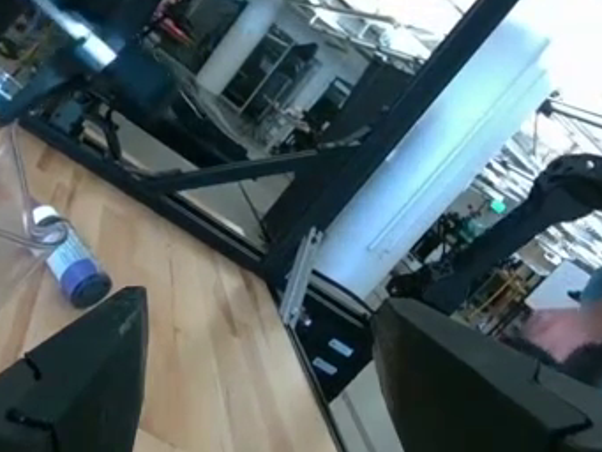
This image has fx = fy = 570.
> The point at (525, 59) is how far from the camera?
383.3 centimeters.
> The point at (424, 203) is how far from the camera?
391.7 centimeters.
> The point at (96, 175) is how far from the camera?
68.7 centimeters.
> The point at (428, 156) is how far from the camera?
390.9 centimeters.
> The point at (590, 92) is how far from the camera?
430.9 centimeters.
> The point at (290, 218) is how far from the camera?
83.5 centimeters.
